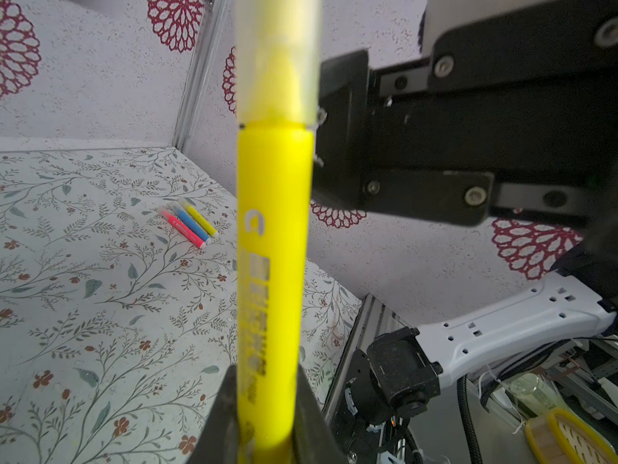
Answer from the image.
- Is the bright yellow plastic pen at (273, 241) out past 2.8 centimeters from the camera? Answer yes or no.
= yes
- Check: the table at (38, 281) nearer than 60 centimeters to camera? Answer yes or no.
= yes
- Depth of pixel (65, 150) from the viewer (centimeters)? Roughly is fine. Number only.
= 50
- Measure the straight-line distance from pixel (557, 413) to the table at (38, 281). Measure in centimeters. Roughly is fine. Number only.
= 96
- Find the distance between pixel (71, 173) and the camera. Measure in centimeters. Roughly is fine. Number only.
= 46
